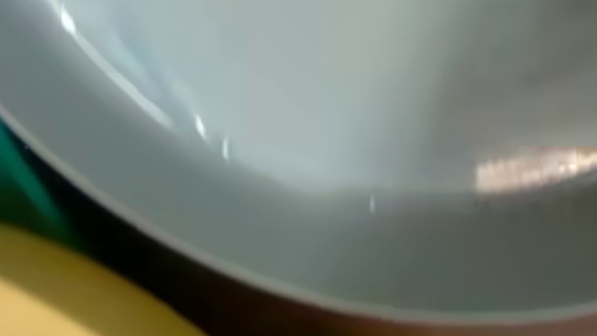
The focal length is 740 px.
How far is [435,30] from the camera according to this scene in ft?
0.43

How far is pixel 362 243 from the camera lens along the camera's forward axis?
15.5 cm

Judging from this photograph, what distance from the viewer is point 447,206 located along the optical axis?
14.9cm

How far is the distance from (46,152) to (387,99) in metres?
0.07

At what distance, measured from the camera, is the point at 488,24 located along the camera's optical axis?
0.13 m

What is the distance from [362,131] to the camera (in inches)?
5.82

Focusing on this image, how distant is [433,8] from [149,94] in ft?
0.20

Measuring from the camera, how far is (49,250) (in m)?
0.17

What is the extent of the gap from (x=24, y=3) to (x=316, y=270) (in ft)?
0.26

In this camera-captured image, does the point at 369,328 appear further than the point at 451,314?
Yes

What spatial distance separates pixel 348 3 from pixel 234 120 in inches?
1.41

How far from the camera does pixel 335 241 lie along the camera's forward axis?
0.514ft

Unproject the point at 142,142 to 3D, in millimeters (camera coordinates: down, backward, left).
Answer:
(-5, -158, 31)

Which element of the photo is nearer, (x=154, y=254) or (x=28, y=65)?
(x=28, y=65)

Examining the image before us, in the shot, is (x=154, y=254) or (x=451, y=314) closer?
(x=451, y=314)

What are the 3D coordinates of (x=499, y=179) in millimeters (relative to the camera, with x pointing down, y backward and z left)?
(2, -141, -39)

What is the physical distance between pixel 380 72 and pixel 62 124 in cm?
6.4

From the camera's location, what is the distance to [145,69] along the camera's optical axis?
155mm

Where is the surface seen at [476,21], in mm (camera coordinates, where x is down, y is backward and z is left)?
(-25, -126, -31)

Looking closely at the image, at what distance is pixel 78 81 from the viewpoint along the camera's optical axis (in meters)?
0.16
